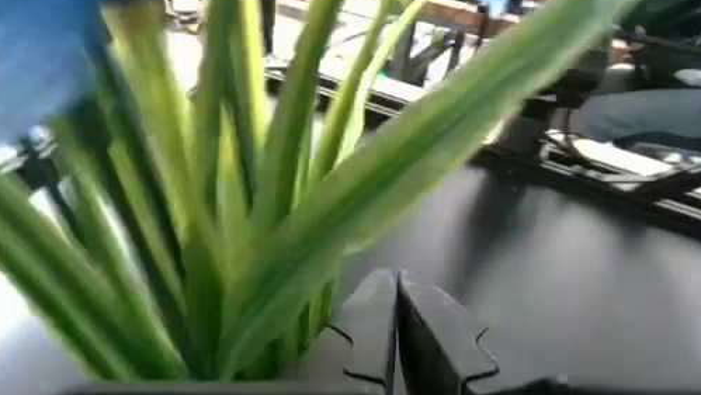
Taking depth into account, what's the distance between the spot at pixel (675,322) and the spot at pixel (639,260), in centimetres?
Around 7.8 centimetres, point to point.
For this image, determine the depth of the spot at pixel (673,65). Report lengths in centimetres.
It's 140.6 centimetres away.
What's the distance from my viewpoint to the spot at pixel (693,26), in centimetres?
Estimated at 136.2 centimetres.
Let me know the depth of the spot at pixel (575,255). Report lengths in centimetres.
I'd estimate 42.1 centimetres.
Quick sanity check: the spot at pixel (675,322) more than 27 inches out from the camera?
No
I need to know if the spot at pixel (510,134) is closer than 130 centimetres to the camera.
Yes
